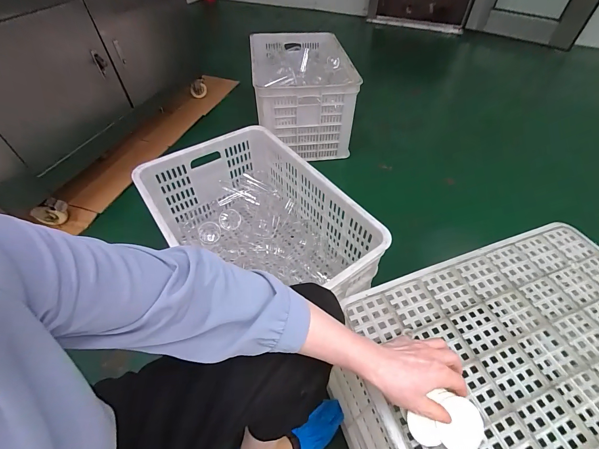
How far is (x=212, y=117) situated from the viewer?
154.2 centimetres

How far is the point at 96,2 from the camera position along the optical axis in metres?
0.90

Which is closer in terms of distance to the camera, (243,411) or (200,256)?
(200,256)

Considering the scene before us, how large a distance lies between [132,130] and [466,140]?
6.300 feet

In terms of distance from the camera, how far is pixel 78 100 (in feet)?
3.68

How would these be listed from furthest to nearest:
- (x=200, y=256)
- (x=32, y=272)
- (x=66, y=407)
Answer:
(x=200, y=256), (x=66, y=407), (x=32, y=272)

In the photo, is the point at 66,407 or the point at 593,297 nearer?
the point at 66,407

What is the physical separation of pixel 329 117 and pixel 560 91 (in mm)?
1593

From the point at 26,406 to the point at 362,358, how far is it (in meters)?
0.30

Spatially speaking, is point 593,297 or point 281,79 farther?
point 281,79

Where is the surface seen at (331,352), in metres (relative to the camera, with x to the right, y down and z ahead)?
(0.039, 0.155, 0.361)

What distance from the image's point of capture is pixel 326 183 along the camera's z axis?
78.7 centimetres

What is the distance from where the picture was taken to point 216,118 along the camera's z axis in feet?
5.05

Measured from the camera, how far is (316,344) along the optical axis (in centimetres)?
36.0

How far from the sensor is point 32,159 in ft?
3.87

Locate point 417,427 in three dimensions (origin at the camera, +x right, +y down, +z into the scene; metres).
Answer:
(0.160, 0.274, 0.401)

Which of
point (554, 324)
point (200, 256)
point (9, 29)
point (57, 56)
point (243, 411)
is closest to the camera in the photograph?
point (200, 256)

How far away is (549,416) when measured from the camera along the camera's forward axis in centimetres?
41.7

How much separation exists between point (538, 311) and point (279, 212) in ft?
2.46

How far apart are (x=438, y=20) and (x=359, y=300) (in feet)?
8.59

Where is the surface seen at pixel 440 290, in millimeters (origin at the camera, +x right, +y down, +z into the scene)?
(266, 124, 547)

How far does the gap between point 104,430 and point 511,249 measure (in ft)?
2.34

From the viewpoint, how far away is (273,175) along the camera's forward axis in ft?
3.29
